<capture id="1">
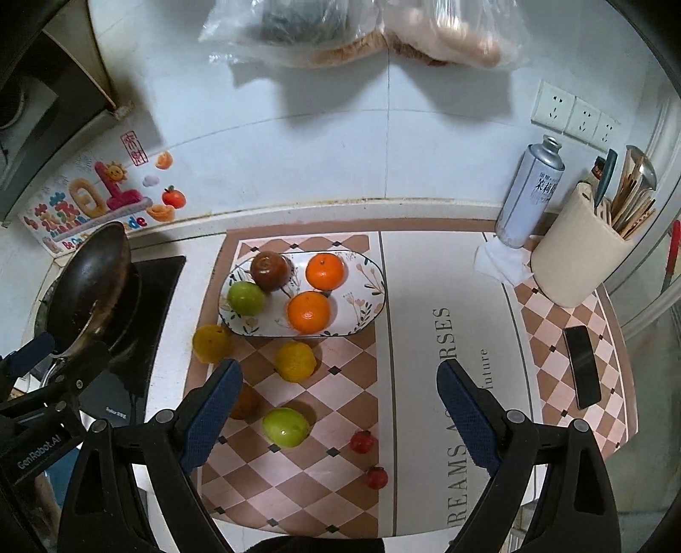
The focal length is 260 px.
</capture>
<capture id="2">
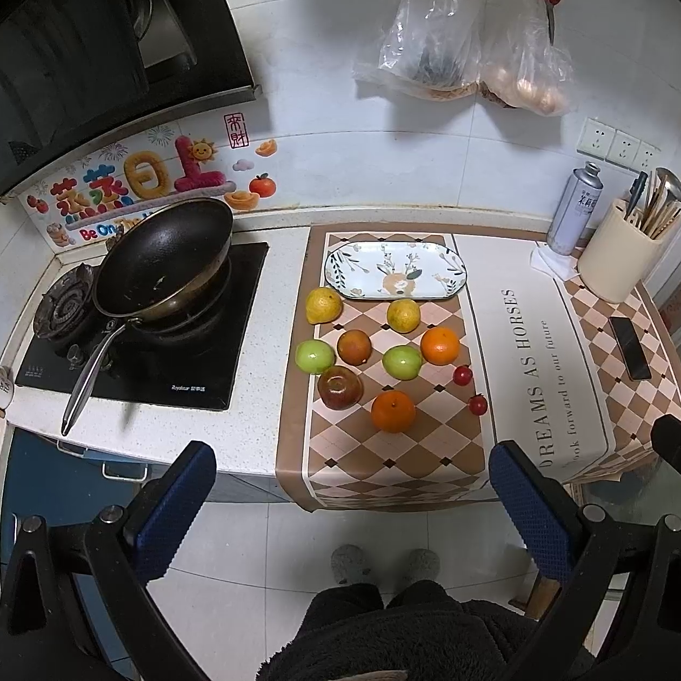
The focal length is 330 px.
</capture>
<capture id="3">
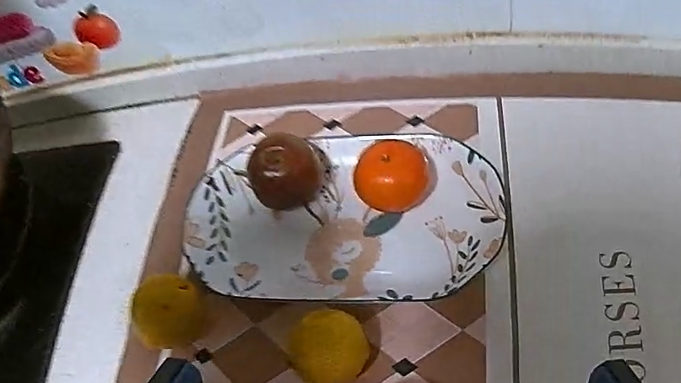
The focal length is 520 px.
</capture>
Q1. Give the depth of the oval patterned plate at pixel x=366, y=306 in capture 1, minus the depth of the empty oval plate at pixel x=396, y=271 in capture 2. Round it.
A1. -24 cm

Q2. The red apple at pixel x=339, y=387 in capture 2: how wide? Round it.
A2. 6 cm

